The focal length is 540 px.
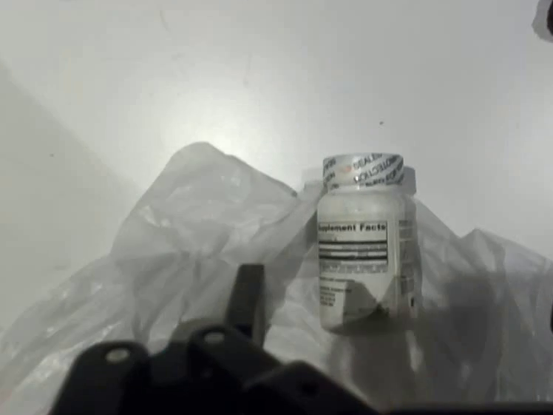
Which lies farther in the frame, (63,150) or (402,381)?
(63,150)

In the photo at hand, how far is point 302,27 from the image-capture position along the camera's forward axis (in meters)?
0.297

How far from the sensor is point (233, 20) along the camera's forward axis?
0.303 meters

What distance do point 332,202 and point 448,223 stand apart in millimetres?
78

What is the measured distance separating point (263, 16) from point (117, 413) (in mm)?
251

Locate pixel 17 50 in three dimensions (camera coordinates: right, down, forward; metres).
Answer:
(-0.148, -0.090, 0.322)

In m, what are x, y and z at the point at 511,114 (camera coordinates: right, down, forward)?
(0.124, -0.049, 0.280)

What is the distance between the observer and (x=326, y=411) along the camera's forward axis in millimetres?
86

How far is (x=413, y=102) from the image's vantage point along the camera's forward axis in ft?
0.945

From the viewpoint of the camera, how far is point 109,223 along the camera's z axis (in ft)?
1.024

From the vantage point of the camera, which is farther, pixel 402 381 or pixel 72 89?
pixel 72 89

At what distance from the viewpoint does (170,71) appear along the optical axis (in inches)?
12.12

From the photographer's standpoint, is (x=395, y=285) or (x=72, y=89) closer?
(x=395, y=285)

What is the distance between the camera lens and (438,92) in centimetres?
28.6

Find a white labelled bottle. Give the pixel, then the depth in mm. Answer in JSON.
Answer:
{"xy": [363, 250], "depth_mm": 236}

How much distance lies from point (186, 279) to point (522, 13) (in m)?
0.219

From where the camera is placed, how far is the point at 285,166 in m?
0.298

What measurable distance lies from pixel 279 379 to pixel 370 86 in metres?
0.225
